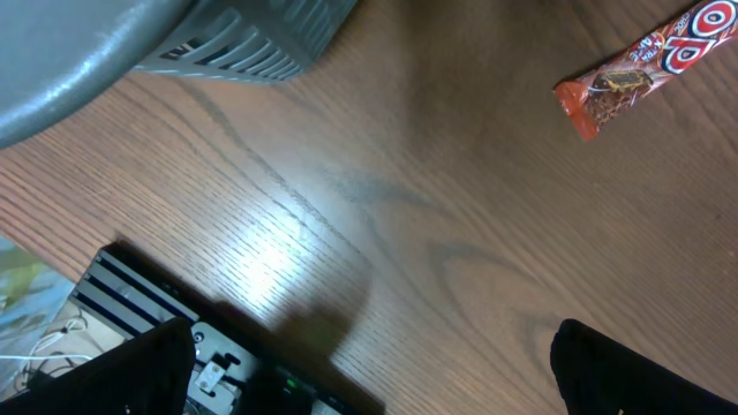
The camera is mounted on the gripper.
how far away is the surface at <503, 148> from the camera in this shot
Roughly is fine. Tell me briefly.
The camera sees the surface at <503, 148> at a depth of 33 cm.
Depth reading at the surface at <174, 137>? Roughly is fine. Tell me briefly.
The surface at <174, 137> appears at a camera distance of 33 cm.
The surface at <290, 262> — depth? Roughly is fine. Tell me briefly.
The surface at <290, 262> lies at roughly 35 cm from the camera.
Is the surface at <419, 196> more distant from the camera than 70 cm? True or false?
False.
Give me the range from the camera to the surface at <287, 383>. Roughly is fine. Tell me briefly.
From where the picture was taken, the surface at <287, 383> is about 34 cm away.
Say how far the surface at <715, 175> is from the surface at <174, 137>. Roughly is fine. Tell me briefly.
Between the surface at <715, 175> and the surface at <174, 137>, the distance is 48 cm.
